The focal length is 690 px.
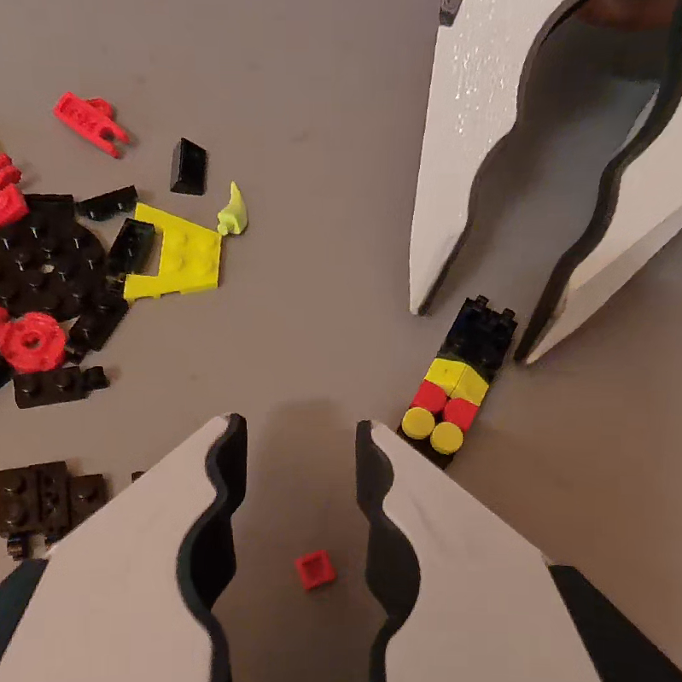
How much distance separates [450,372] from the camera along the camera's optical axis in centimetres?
18.0

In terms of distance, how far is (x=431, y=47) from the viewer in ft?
0.86

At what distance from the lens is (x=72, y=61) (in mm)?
232

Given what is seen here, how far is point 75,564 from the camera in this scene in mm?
88

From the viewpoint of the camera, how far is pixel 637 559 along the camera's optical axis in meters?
0.17

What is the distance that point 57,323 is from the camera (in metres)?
0.18

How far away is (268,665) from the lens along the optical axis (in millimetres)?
143

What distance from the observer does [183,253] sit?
0.20 metres

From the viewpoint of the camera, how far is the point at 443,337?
0.20 meters

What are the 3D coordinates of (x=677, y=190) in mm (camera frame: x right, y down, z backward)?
(76, -30, -171)
